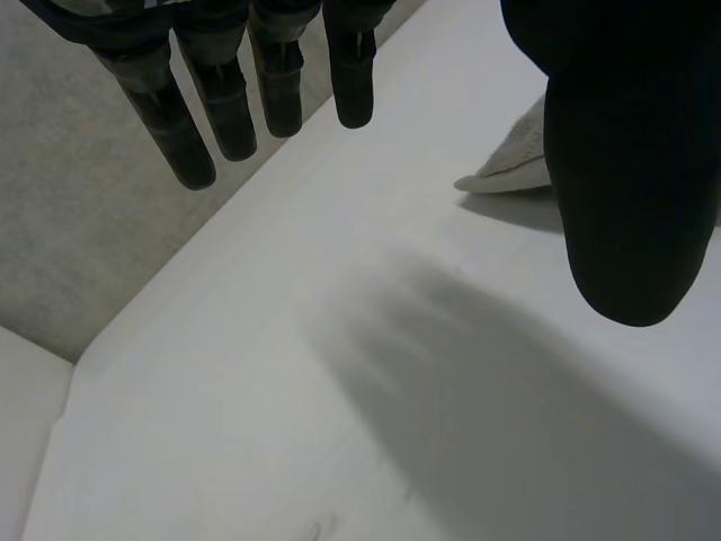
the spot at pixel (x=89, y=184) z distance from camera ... 24 in
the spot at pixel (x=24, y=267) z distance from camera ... 24 in
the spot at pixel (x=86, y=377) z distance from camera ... 23 in
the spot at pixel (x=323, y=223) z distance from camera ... 16 in
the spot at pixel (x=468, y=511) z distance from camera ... 7 in
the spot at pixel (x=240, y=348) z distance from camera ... 14 in
